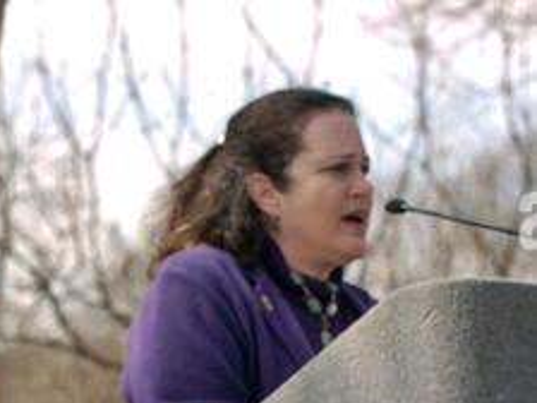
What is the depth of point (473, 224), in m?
7.473
